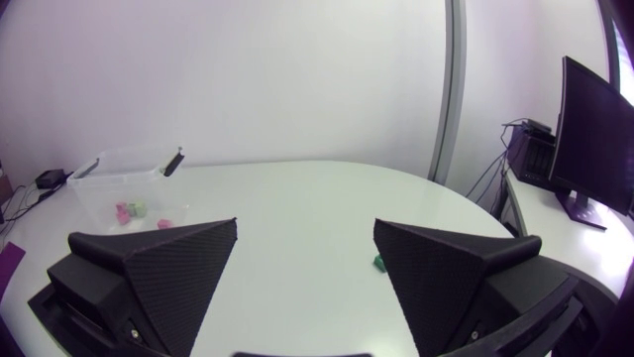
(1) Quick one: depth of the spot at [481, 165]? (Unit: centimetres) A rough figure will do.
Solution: About 102 centimetres from the camera.
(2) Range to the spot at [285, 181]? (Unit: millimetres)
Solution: Approximately 667 millimetres.
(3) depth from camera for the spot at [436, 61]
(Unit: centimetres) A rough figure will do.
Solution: About 73 centimetres.
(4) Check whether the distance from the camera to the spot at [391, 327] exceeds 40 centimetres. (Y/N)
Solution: N.
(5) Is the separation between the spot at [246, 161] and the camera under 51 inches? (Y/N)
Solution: Y.
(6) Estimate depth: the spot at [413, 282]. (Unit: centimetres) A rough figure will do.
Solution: Depth: 7 centimetres.
